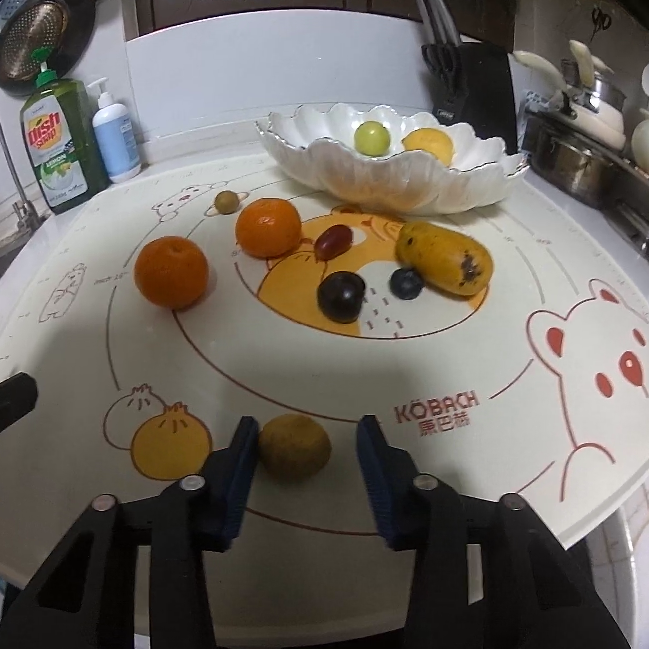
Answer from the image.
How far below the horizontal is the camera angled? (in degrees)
around 48°
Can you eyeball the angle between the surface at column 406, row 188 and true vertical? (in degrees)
around 26°
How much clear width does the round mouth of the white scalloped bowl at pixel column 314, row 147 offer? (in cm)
around 27.5 centimetres
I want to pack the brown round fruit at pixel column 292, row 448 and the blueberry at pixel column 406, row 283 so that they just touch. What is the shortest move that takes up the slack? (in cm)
around 10.1 centimetres
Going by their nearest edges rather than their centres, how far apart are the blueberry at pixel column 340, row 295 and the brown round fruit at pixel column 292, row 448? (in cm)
around 6.5 centimetres
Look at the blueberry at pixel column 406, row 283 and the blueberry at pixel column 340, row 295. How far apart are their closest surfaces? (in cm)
around 2.6 centimetres
